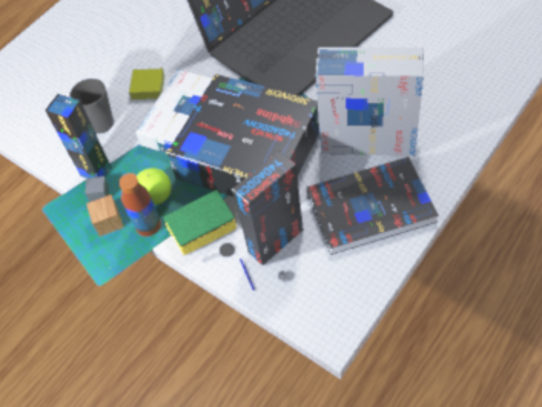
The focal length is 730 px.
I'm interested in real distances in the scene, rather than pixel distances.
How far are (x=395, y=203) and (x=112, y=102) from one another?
596 millimetres

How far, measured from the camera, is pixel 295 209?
1.168 meters

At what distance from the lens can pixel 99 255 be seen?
1.248m

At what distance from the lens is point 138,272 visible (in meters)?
1.913

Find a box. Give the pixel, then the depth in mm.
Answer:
(369, 100), 1182 mm

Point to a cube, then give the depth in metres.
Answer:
(105, 215), 1.239 metres

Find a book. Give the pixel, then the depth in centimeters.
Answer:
[370, 205], 122.7 centimeters

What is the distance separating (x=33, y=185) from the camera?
2.101 metres

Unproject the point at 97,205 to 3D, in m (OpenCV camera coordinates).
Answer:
(-0.298, 0.002, 1.252)

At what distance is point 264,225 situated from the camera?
3.689 feet

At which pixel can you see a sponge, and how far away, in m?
(200, 223), 1.220 m

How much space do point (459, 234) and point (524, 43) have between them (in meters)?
0.609

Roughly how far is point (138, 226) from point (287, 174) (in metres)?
0.303

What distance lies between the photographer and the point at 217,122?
1.278 meters

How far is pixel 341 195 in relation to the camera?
1.242m

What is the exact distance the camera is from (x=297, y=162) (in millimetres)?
1264

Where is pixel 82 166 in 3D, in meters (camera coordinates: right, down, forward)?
(-0.338, -0.066, 1.303)
